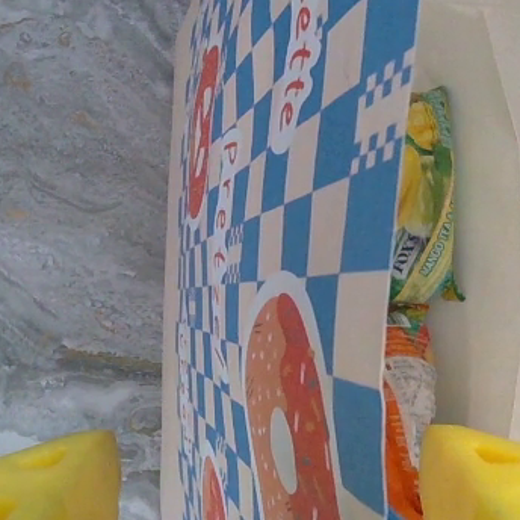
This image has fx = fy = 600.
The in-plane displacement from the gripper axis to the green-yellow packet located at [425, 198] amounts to 8.9 cm to the right and 5.2 cm down.
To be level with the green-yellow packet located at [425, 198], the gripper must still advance 24.1 cm.
